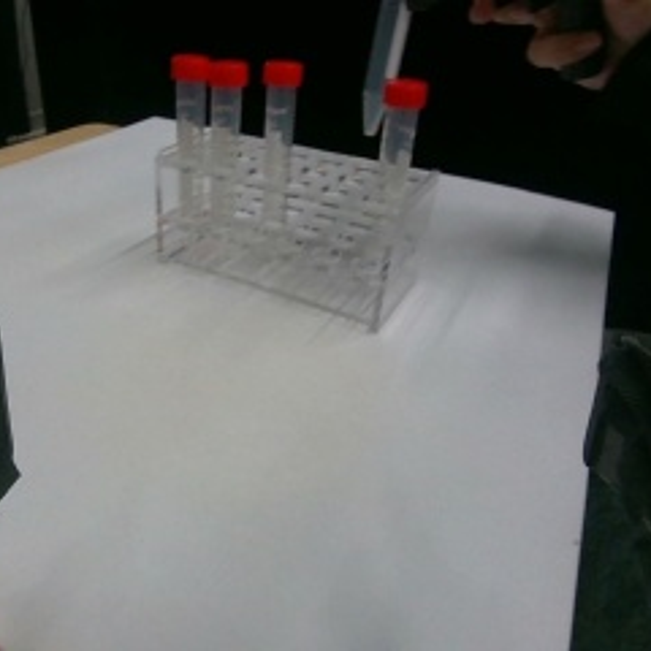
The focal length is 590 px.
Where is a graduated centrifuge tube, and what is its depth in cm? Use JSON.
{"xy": [408, 90], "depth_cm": 29.5}
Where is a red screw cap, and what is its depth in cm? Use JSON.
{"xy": [231, 69], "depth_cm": 31.9}
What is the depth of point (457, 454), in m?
0.254
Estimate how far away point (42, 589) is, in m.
0.194
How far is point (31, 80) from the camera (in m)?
2.563
